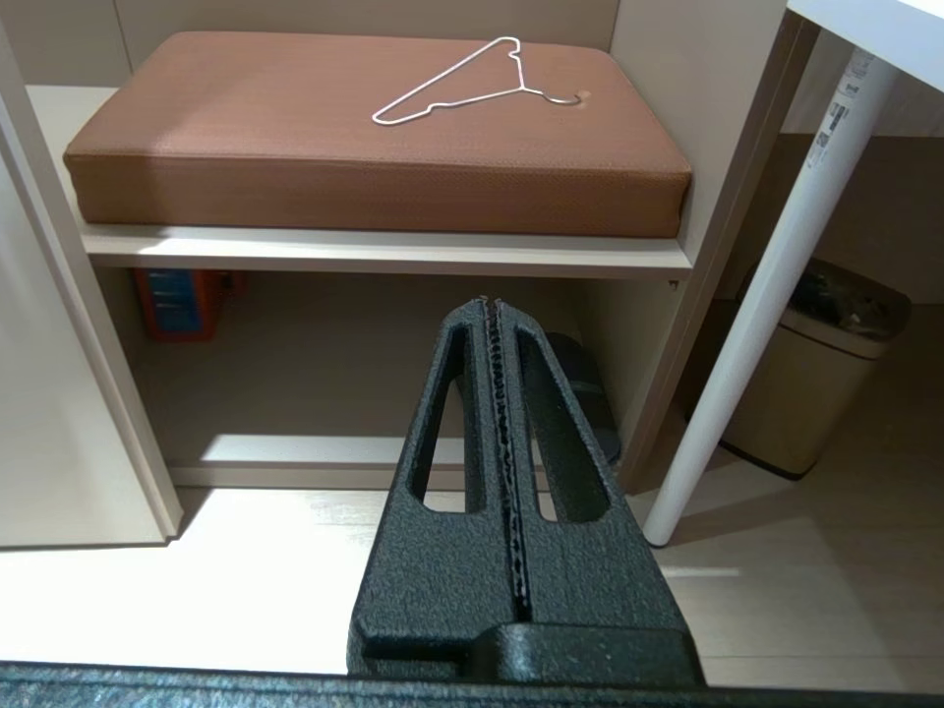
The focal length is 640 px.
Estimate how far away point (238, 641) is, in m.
0.813
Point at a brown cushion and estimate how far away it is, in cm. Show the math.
Pixel: (236, 148)
Edge pixels: (85, 125), (670, 141)
Span in pixels = sqrt((670 - 85)^2 + (141 - 125)^2) = 585 px
Real span ≈ 68.3 cm
Distance from the camera = focal length * real span / span in pixels = 640 * 68.3 / 585 = 74.7 cm
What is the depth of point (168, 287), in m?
1.053
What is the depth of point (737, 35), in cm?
62.2
